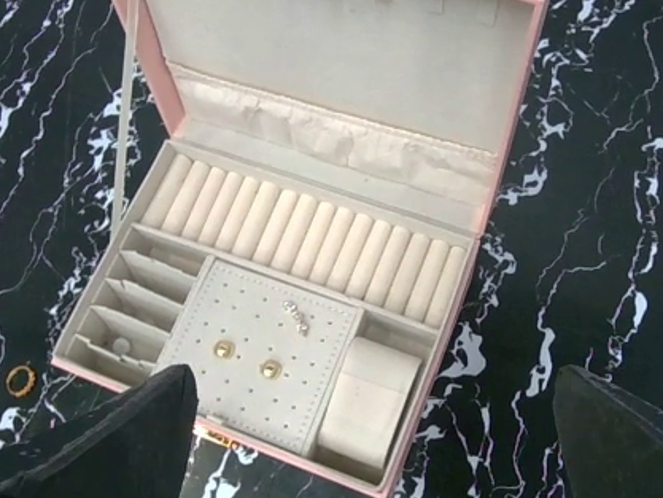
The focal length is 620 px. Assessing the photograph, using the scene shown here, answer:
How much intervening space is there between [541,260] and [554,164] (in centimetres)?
8.2

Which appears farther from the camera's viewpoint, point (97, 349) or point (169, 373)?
point (97, 349)

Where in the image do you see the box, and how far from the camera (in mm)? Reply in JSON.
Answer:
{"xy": [312, 51], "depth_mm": 355}

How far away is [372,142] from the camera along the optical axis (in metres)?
0.39

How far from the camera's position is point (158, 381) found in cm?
13.2

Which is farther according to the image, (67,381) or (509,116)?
(67,381)

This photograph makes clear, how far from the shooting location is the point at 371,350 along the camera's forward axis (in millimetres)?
374

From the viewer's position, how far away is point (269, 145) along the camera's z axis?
44.0cm

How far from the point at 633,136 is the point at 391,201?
227mm

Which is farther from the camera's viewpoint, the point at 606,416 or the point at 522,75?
the point at 522,75

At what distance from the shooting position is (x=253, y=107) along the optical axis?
0.41m

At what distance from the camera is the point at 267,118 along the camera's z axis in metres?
0.41

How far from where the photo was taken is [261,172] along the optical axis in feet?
1.44

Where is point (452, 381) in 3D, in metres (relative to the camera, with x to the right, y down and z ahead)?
(0.087, 0.095, 0.439)

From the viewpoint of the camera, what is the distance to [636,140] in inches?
19.22

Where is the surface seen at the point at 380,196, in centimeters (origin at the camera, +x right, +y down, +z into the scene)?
(3.3, -3.4, 41.2)

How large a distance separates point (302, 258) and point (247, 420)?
111 mm

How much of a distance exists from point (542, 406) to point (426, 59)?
25.1 cm
